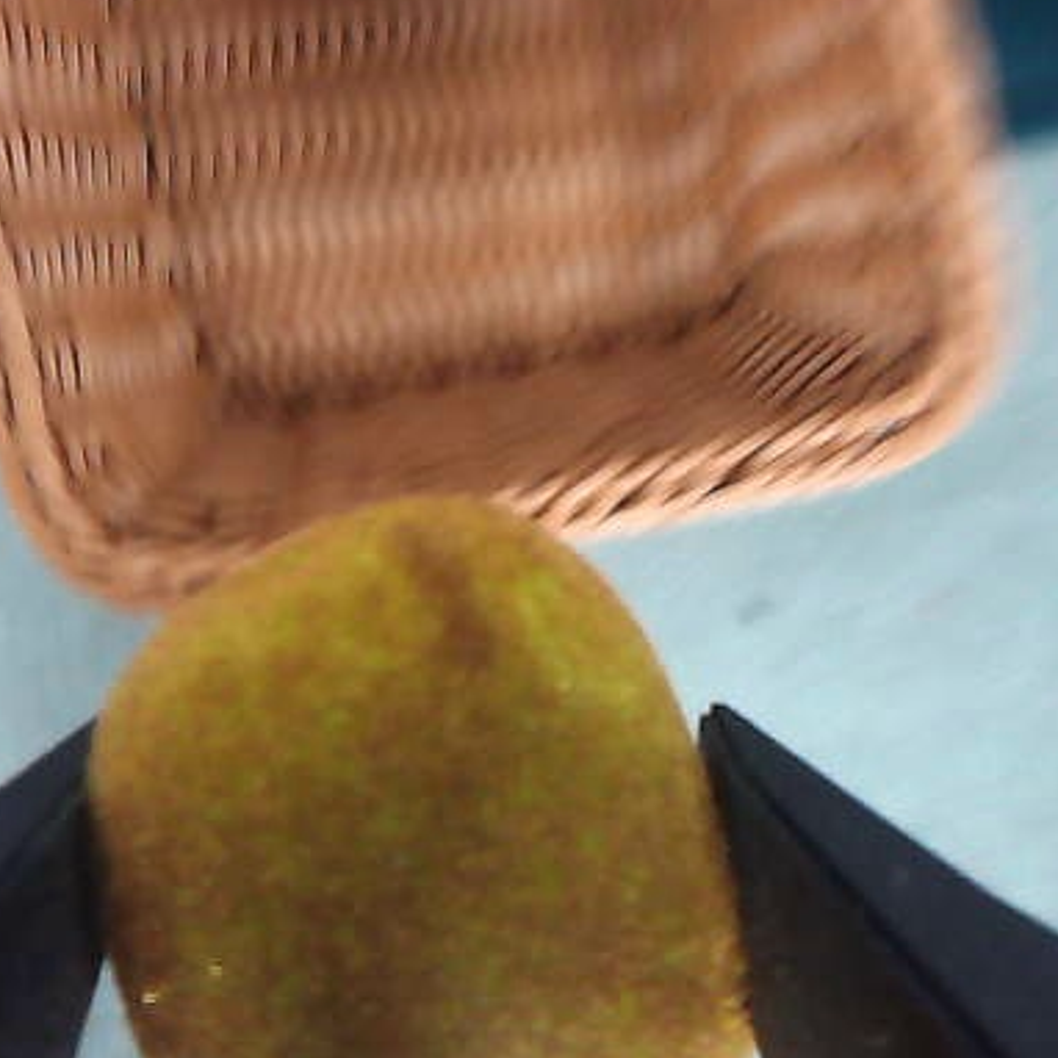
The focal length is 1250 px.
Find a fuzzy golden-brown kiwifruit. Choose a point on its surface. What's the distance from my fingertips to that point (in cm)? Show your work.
Where the fingertips would meet: at (430, 746), depth: about 12.3 cm
Fuzzy golden-brown kiwifruit: at (416, 818), depth: about 9.9 cm
Ahead = object depth - fingertip depth = 9.9 - 12.3 = -2.4 cm
Right of the fingertips: about -0.1 cm
Down from the fingertips: about 0.0 cm
Total distance = sqrt(ahead^2 + right^2 + down^2) = sqrt((-2.4)^2 + (-0.1)^2 + 0.0^2) = 2.4 cm
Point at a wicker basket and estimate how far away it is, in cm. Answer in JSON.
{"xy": [427, 198], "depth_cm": 29.2}
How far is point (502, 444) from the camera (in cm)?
26.2
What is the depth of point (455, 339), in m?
0.294
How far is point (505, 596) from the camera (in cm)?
10.7
